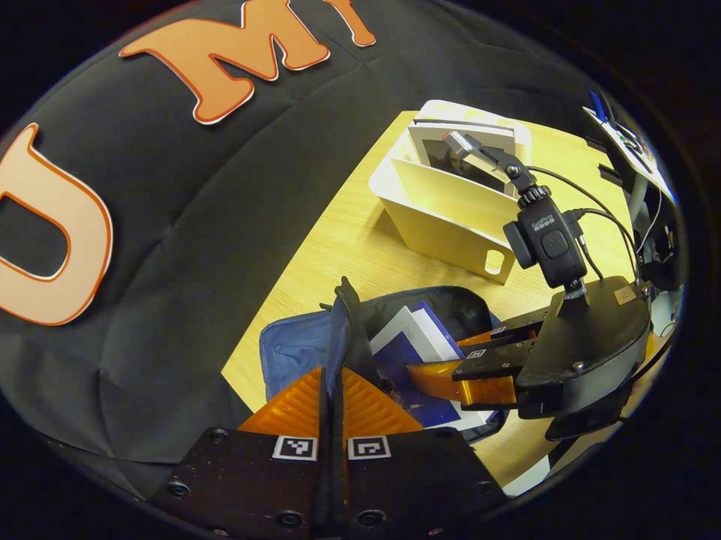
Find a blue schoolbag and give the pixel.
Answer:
(294, 345)

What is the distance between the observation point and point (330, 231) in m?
0.59

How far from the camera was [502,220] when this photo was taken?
0.35 meters

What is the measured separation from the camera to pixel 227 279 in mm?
429

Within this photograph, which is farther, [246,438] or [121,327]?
[121,327]

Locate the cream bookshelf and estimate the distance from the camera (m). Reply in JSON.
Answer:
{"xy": [444, 210], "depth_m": 0.426}

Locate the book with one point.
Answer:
[414,337]

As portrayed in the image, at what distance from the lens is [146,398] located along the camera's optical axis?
27.7 cm

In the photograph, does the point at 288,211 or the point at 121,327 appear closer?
the point at 121,327

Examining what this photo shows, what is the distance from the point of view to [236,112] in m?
0.27

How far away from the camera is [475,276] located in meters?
0.42

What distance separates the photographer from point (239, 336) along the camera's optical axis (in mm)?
528

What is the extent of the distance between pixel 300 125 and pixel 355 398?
522 mm

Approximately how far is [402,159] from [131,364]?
0.65 metres

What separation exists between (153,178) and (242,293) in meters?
0.34

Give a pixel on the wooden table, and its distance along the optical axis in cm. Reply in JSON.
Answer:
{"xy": [354, 240], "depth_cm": 55.3}

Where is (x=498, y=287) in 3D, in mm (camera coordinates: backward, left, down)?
(-397, -261, 35)

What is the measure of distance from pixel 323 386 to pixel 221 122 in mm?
406

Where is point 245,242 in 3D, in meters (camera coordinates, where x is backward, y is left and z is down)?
(-0.431, 0.225, -0.063)

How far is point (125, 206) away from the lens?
0.20 m

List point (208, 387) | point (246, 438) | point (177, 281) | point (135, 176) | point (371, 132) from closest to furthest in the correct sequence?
point (246, 438)
point (135, 176)
point (177, 281)
point (208, 387)
point (371, 132)
